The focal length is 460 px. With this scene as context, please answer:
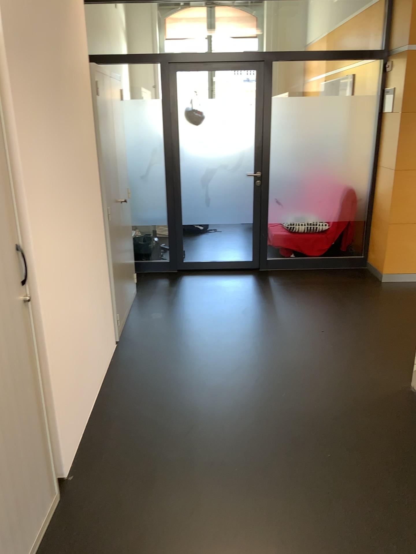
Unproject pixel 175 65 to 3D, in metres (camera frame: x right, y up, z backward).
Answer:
(-0.30, 1.96, -4.39)

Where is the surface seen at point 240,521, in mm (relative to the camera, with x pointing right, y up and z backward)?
(135, -1018, -1874)

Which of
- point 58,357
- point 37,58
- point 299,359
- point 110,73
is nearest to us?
point 37,58

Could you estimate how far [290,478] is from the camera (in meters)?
2.10

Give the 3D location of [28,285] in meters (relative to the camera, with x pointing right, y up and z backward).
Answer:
(-0.66, -0.05, -1.70)

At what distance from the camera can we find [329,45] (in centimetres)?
469

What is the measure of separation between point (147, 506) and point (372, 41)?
14.2ft

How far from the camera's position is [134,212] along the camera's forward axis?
478 centimetres

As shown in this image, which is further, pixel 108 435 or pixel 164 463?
pixel 108 435

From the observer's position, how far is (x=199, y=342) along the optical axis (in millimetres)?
3393

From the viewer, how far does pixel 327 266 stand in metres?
4.86

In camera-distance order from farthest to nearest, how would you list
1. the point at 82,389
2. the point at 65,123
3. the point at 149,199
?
the point at 149,199
the point at 82,389
the point at 65,123

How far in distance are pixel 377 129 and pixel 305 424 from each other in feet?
10.4

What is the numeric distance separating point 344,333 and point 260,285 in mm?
1166

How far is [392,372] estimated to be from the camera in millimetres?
2939

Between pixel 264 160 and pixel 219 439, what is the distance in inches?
120

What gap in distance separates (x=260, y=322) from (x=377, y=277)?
5.39 feet

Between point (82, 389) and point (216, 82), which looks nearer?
point (82, 389)

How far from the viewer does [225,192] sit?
15.7ft

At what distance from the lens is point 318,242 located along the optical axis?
4.84 m

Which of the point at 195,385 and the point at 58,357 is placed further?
the point at 195,385

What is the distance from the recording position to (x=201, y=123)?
457 centimetres

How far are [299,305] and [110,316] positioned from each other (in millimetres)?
1664
